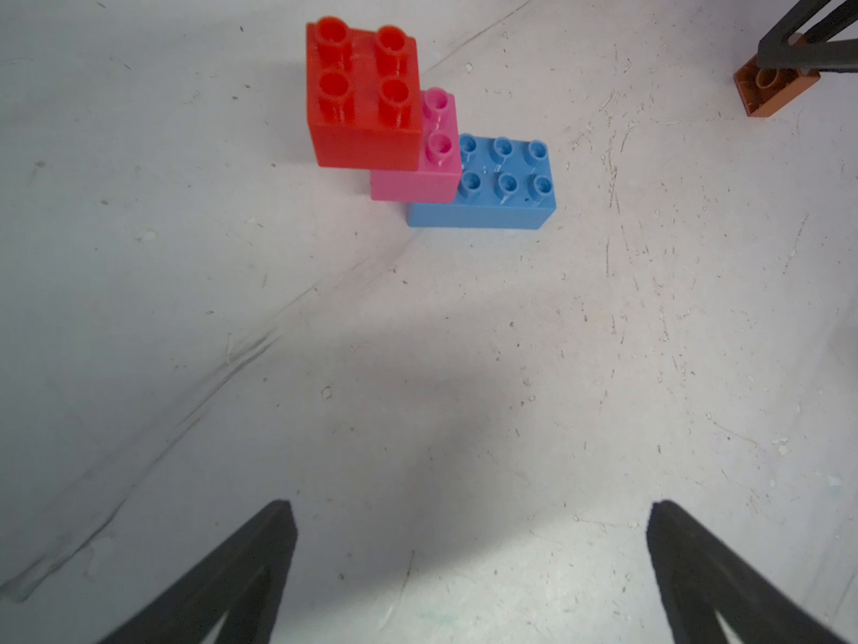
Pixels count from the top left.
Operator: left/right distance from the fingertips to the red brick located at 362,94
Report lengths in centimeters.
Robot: Left: 3.2 centimeters
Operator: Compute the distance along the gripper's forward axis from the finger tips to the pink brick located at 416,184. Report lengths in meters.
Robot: About 0.074 meters
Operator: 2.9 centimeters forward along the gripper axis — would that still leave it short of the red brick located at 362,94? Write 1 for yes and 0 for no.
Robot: 1
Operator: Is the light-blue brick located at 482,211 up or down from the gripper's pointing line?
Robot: Up
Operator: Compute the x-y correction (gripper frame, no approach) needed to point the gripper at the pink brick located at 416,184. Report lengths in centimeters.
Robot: Left: 2.1 centimeters / up: 6.9 centimeters
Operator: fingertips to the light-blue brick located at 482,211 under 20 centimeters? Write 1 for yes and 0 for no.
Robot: 1
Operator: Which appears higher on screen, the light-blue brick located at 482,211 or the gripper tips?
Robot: The light-blue brick located at 482,211
